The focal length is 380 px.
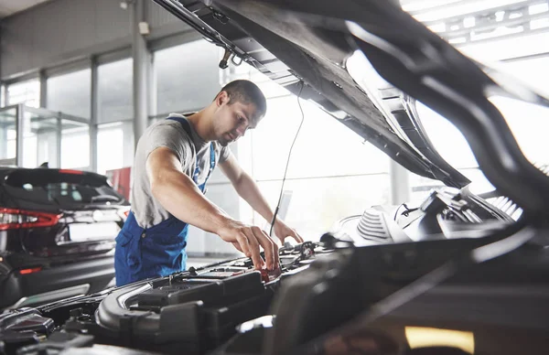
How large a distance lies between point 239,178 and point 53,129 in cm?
647

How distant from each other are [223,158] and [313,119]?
3239 millimetres

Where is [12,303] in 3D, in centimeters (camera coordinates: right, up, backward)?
(-160, -77, -234)

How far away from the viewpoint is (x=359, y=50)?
72cm

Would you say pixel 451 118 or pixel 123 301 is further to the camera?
pixel 123 301

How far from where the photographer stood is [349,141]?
5348mm

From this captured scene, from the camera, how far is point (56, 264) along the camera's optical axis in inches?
101

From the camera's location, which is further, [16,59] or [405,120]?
[16,59]

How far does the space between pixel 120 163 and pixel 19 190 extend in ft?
15.6

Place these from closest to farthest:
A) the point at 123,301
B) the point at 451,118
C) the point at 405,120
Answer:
the point at 451,118 < the point at 123,301 < the point at 405,120

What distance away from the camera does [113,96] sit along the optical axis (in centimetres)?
727

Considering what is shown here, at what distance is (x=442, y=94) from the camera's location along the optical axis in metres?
0.64

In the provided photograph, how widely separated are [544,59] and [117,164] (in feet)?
23.6

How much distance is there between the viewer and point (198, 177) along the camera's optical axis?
2035 mm

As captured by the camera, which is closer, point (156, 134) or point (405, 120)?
point (405, 120)

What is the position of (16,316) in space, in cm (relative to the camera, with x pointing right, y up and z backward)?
(-66, -36, -99)

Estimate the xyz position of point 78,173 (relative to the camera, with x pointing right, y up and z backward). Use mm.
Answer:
(-1516, 32, -2957)

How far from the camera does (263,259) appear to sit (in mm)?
1319

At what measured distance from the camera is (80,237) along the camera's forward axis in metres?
2.76

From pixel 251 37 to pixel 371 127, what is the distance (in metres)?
0.75

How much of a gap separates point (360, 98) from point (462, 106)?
63 centimetres

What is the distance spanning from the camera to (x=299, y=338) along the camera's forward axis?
478mm

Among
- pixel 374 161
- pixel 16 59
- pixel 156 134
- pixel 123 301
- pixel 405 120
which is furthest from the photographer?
pixel 16 59
